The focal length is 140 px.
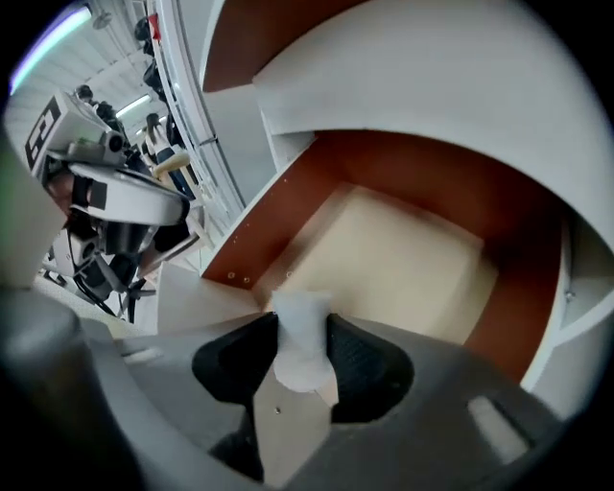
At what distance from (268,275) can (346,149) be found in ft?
0.78

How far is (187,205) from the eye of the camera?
9.2 centimetres

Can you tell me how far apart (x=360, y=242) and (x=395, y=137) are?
0.13 metres

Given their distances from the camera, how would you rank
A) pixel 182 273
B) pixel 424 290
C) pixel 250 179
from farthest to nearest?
pixel 250 179 > pixel 182 273 > pixel 424 290

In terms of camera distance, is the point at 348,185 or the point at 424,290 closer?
the point at 424,290

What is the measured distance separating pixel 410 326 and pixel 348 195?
207 millimetres

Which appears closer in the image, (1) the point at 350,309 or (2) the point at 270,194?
(1) the point at 350,309

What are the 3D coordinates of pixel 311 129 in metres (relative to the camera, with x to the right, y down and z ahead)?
(0.007, -0.105, 0.112)

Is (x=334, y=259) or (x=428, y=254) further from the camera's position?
(x=334, y=259)

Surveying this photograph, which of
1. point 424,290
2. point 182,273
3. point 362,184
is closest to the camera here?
point 424,290

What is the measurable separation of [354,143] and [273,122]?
10.6 centimetres

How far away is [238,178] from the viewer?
1.593ft

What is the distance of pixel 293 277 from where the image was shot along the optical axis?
0.728 ft

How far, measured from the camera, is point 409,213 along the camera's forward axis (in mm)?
171

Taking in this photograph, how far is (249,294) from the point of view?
238 millimetres

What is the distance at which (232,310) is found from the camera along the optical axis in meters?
0.18

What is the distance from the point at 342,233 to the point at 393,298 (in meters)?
0.11

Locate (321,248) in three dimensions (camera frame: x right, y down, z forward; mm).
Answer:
(27, 6, 217)

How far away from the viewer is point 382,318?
141mm

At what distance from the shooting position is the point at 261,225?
0.21m

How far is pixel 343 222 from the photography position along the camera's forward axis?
0.22m

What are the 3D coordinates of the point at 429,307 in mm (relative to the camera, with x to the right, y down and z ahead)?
(135, 67, 120)

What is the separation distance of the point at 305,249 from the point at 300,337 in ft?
0.50
